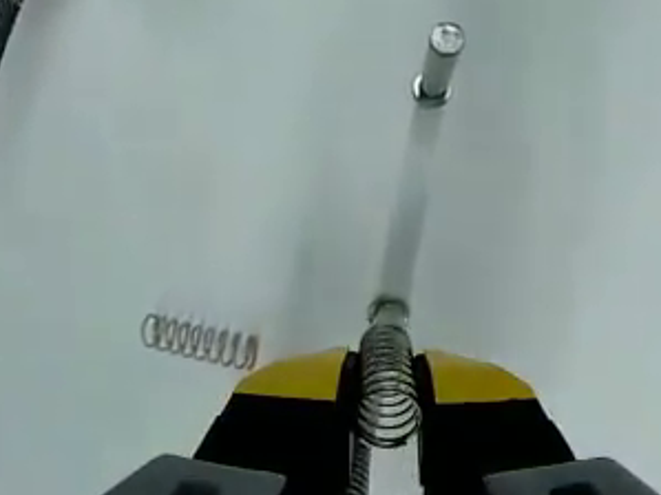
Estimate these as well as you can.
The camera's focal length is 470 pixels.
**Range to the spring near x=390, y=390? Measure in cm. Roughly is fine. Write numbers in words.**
Eleven centimetres

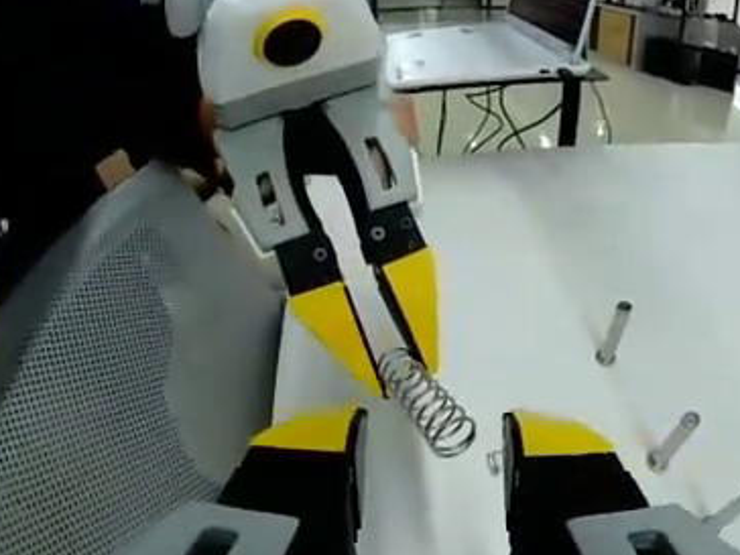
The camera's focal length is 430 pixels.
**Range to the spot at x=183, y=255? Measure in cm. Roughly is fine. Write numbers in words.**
Thirty-one centimetres

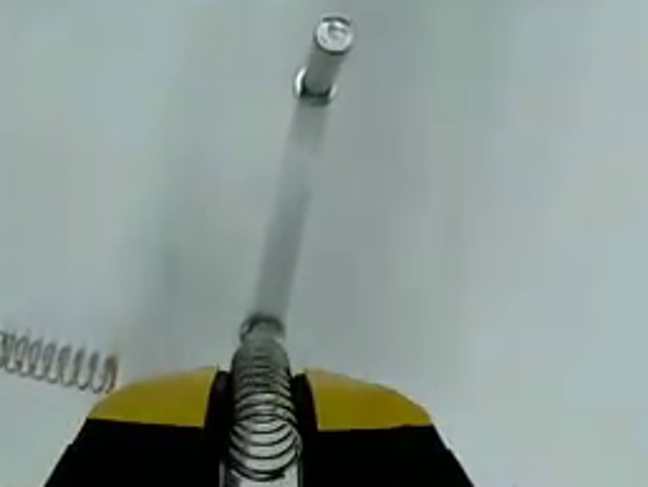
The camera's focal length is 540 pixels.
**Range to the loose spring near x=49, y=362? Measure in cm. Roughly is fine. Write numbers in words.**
Nineteen centimetres

